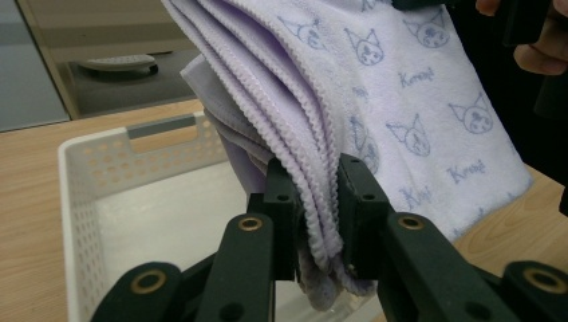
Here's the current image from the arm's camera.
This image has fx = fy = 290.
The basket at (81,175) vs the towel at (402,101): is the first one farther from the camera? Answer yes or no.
yes
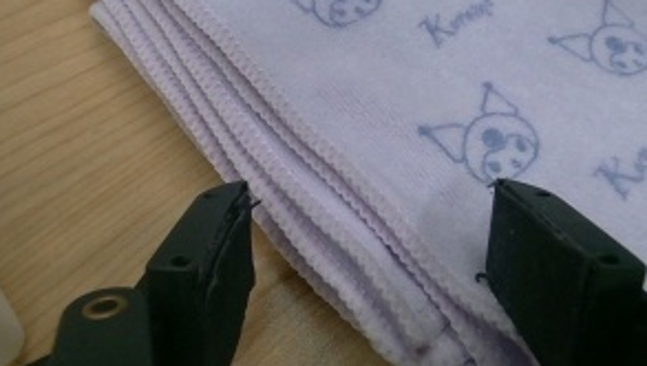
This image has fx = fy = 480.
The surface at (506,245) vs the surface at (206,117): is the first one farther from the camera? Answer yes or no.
no
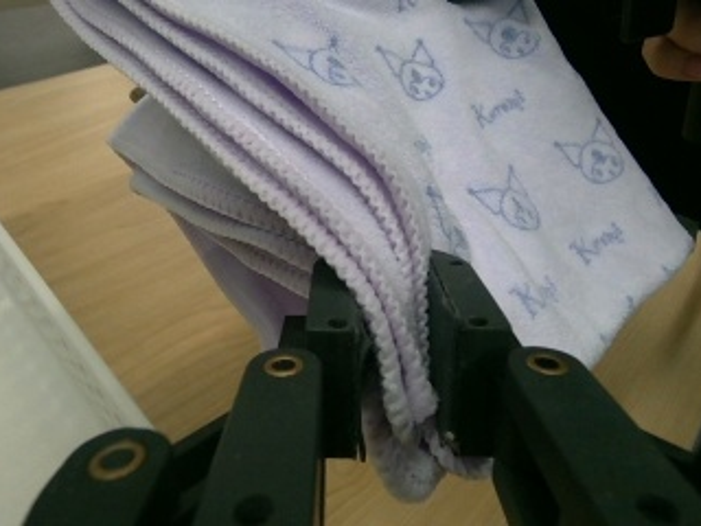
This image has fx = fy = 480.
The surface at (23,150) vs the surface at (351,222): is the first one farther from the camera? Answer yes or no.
yes
